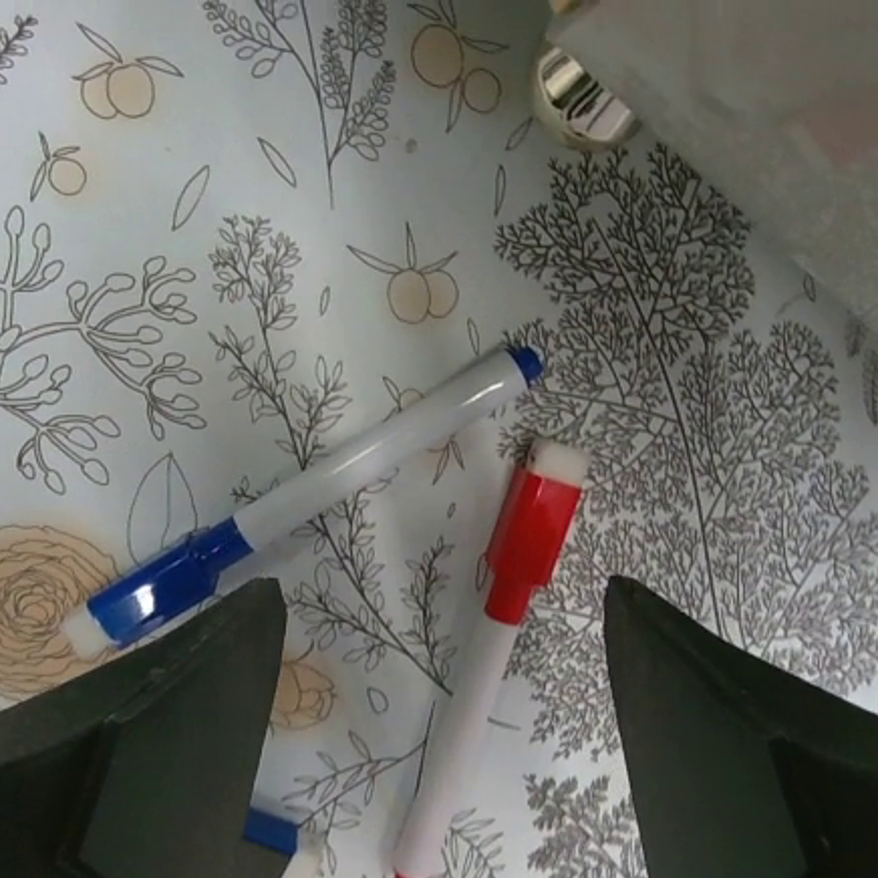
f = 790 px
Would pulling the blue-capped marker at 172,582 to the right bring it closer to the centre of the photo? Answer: Yes.
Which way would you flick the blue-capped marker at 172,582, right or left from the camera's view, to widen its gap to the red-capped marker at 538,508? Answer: Left.
